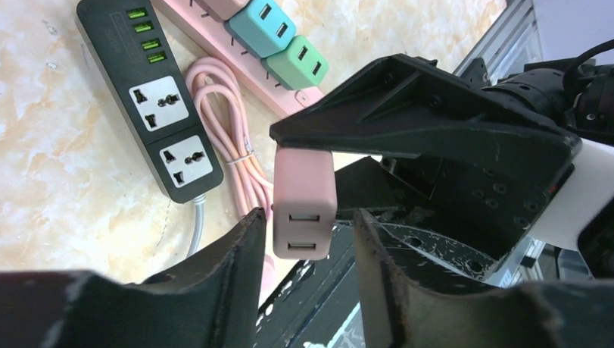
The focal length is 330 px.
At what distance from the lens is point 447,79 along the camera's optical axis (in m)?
0.153

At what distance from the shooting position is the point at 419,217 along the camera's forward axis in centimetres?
17.7

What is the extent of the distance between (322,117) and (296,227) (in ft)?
0.176

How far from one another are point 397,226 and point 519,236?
0.058 m

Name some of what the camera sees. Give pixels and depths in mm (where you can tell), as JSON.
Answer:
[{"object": "teal charger", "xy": [260, 23], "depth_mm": 241}, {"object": "pink power strip", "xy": [212, 39], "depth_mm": 267}, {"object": "green charger", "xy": [297, 62], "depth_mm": 264}, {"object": "bundled pink cord", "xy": [226, 137]}, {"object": "plug", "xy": [303, 201], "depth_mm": 130}, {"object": "black power strip", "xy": [154, 98], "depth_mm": 247}]

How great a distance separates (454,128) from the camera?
135 mm

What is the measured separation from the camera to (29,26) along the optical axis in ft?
0.734

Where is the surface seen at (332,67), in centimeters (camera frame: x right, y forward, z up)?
(3.0, 37.7, 12.2)

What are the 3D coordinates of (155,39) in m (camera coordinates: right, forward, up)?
(-0.113, 0.242, 0.100)

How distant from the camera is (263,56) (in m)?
0.277

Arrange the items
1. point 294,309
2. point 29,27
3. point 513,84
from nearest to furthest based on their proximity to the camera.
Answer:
point 513,84 < point 29,27 < point 294,309

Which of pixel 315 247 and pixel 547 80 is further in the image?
pixel 547 80

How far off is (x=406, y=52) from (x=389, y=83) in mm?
306

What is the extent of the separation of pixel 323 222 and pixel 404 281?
2.65 inches

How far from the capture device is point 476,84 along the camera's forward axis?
0.537 meters

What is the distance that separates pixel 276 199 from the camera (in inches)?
5.16

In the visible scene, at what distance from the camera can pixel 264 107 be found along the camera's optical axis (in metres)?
0.334

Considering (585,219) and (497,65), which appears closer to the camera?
(585,219)
